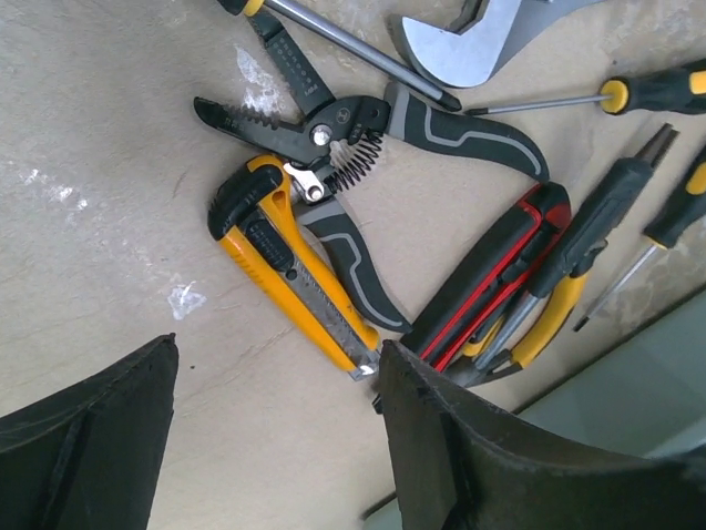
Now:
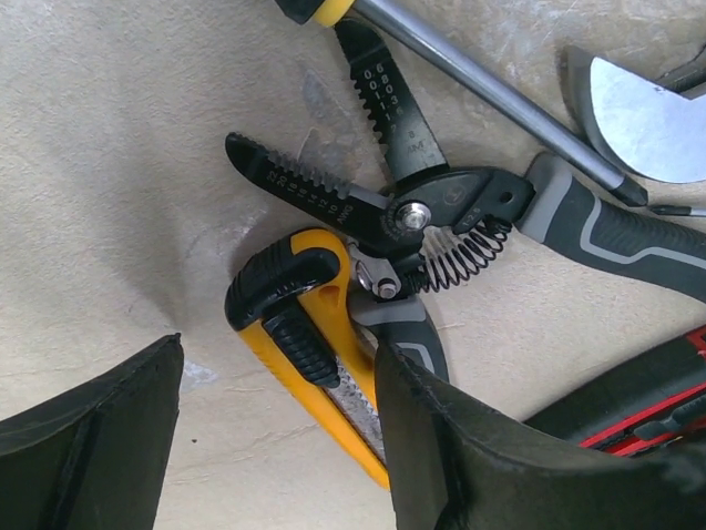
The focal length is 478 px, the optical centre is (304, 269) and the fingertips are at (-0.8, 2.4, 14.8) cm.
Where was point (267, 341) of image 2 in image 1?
[243, 243]
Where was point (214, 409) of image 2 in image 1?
[205, 332]
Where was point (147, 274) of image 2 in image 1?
[146, 216]
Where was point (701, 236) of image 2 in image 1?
[495, 122]
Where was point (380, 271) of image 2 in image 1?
[308, 180]
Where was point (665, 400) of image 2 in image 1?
[514, 247]
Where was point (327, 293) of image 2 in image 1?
[277, 198]
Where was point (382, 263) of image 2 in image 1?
[308, 174]
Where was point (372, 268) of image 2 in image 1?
[303, 179]
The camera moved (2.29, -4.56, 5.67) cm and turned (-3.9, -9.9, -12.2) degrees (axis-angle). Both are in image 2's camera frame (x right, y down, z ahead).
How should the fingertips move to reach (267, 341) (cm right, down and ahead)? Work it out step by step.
Same point in image 1: (243, 243)
Lens distortion: small
Without the rotation = (243, 243) rotated by (3.9, 9.9, 12.2) degrees = (336, 207)
Disparity in y = 207 − 341 = -134 px
Pixels from centre = 207 − 269 = -62 px
Depth = (focal length × move down − pixels from centre × move ahead) ÷ disparity = (478 × (-4.56) − (-62) × 5.67) ÷ (-134) = (-2179.68 − (-351.54)) ÷ (-134) = -1828.14 ÷ (-134) = 13.6 cm
Right of the camera = (x − centre x) × depth ÷ focal length = (267 − 304) × 13.6 ÷ 478 = -1.1 cm
Down from the camera = (y − centre y) × depth ÷ focal length = (341 − 269) × 13.6 ÷ 478 = 2.0 cm
Offset = (right, down, depth) − fingertips = (-1.1, 2.0, 13.6) − (-0.8, 2.4, 14.8) = (-0.3, -0.4, -1.2) cm
Between the fingers? maybe
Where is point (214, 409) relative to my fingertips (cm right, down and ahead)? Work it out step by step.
Same point in image 1: (205, 332)
Lens distortion: small
Without the rotation = (205, 332) rotated by (3.9, 9.9, 12.2) degrees = (281, 285)
Disparity in y = 285 − 409 = -124 px
Pixels from centre = 285 − 269 = 16 px
Depth = (focal length × move down − pixels from centre × move ahead) ÷ disparity = (478 × (-4.56) − 16 × 5.67) ÷ (-124) = (-2179.68 − 90.72) ÷ (-124) = -2270.4 ÷ (-124) = 18.3 cm
Right of the camera = (x − centre x) × depth ÷ focal length = (214 − 304) × 18.3 ÷ 478 = -3.4 cm
Down from the camera = (y − centre y) × depth ÷ focal length = (409 − 269) × 18.3 ÷ 478 = 5.4 cm
Offset = (right, down, depth) − fingertips = (-3.4, 5.4, 18.3) − (-0.8, 2.4, 14.8) = (-2.6, 3.0, 3.5) cm
Between the fingers? no
